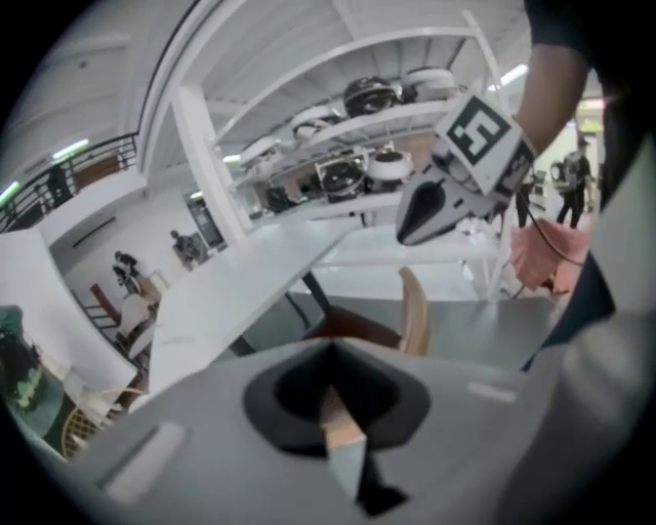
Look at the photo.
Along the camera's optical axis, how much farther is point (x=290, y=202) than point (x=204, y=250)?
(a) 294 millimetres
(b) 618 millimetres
(b)
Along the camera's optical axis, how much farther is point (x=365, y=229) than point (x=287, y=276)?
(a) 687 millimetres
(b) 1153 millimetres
(b)
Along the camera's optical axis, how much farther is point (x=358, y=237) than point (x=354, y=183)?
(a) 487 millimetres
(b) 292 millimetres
(a)
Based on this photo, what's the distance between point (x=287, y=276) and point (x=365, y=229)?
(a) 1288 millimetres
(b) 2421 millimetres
(a)
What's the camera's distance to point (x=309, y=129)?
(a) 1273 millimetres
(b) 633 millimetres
(b)
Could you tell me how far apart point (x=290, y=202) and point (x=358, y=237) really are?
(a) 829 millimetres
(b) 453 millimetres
(a)
